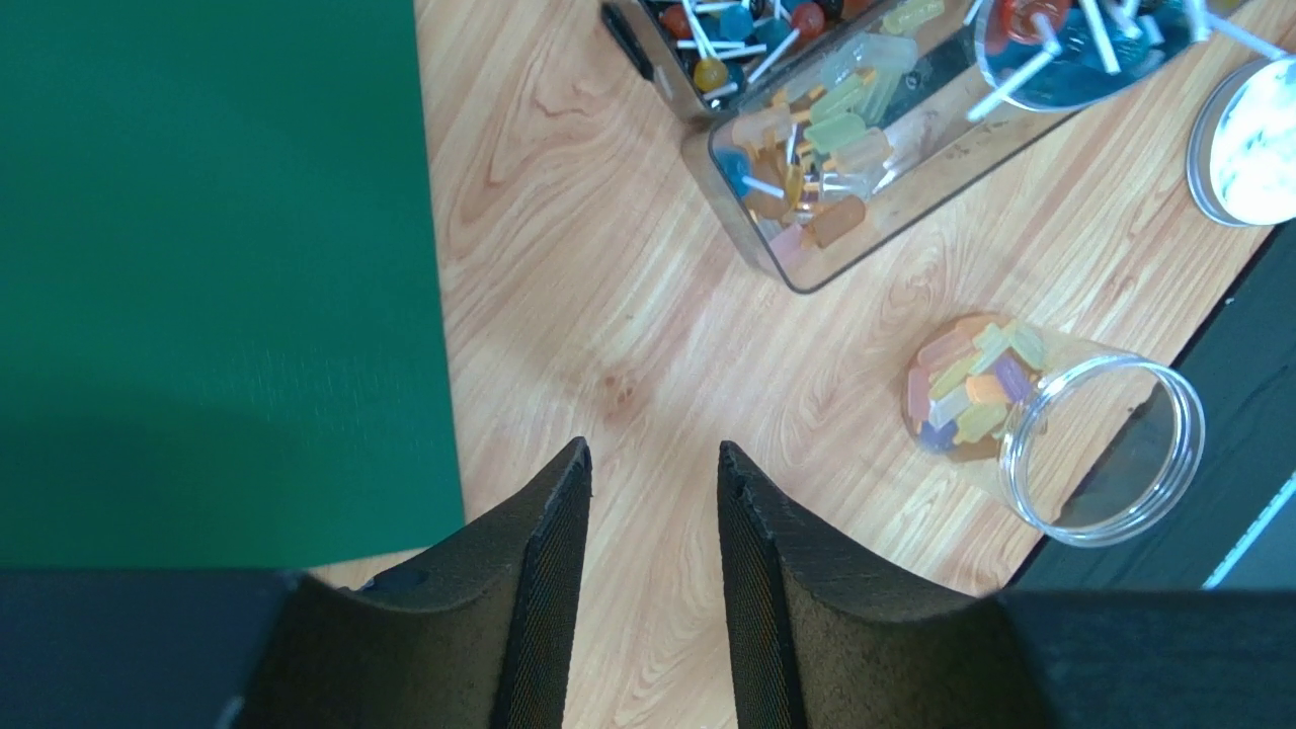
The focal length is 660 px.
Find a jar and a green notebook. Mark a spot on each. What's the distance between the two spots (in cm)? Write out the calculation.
Jar: pixel (1028, 398), depth ≈ 27.3 cm
Green notebook: pixel (227, 423), depth ≈ 29.2 cm
Difference in the image plane ≈ 34.8 cm
Depth difference = 29.2 - 27.3 = 1.9 cm
Distance = sqrt(difference in the image plane^2 + depth difference^2) = sqrt(34.8^2 + 1.9^2) = 34.9 cm
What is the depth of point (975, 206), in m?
0.337
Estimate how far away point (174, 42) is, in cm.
25.7
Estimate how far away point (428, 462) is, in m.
0.326
